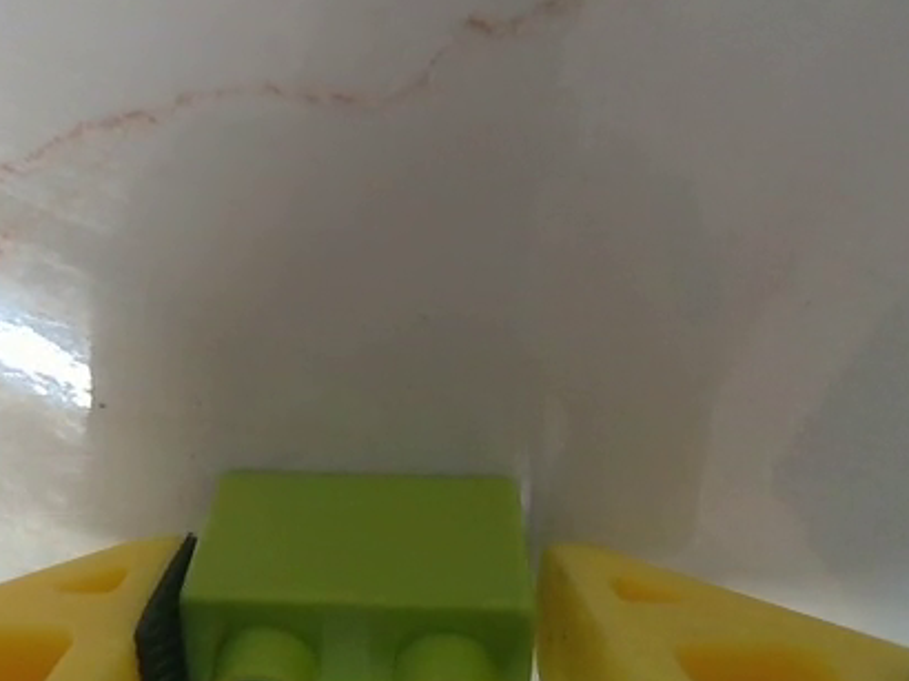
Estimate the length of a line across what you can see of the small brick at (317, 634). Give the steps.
Physical span: about 3.2 cm
Opposite edges: (185, 634), (533, 634)
Span in pixels = 533 - 185 = 348 px
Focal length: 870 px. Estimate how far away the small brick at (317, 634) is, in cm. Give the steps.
Distance = focal length * physical span / span in pixels = 870 * 3.2 / 348 = 8.0 cm
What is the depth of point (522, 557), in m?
0.084
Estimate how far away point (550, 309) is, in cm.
8.5
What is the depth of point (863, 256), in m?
0.081
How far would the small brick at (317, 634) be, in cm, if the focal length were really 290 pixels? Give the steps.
Distance = focal length * physical span / span in pixels = 290 * 3.2 / 348 = 2.7 cm
